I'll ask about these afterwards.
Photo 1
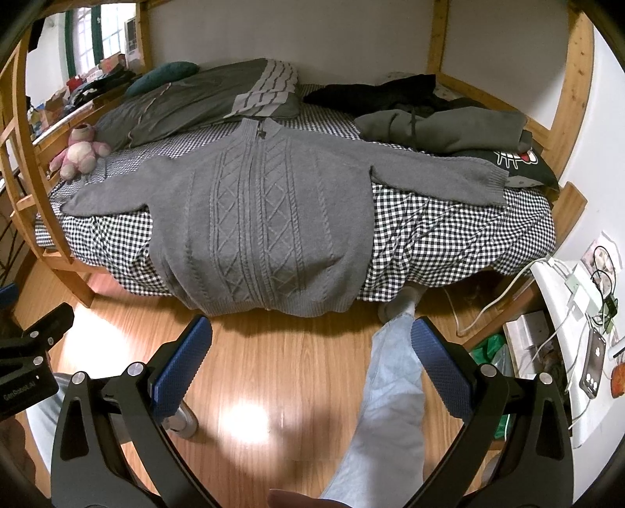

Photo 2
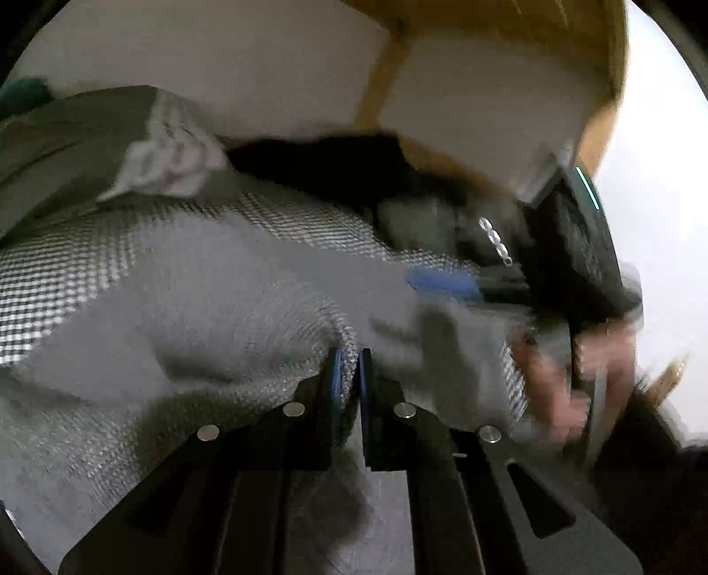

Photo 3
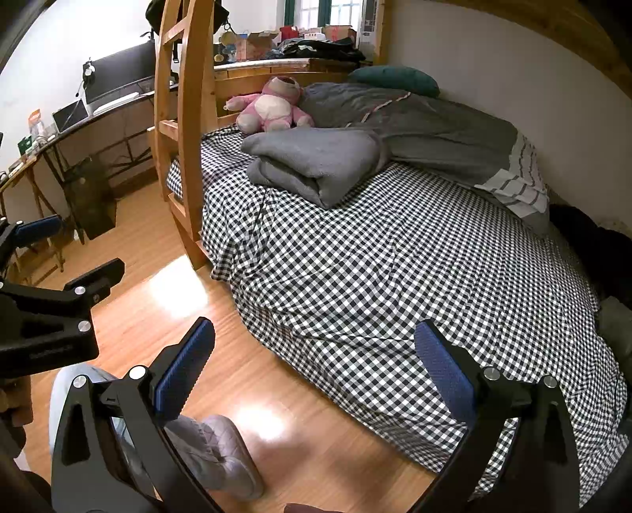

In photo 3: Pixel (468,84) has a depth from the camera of 862 mm.
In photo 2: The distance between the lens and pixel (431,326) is 353 mm.
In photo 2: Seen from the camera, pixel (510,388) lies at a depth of 333 mm.
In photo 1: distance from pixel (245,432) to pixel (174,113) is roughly 1267 mm
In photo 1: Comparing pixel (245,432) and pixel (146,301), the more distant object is pixel (146,301).
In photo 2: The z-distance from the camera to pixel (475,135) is 931 mm.
